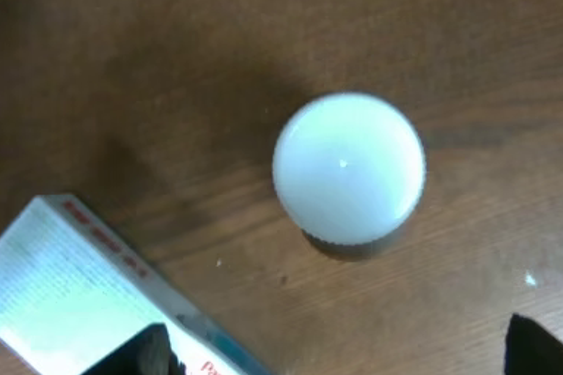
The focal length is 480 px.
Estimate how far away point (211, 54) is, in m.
0.204
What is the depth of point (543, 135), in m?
0.200
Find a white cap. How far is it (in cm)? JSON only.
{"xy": [348, 161], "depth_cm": 9.4}
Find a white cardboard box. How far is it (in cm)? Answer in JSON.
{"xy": [62, 292], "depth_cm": 17.8}
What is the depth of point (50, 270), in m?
0.179
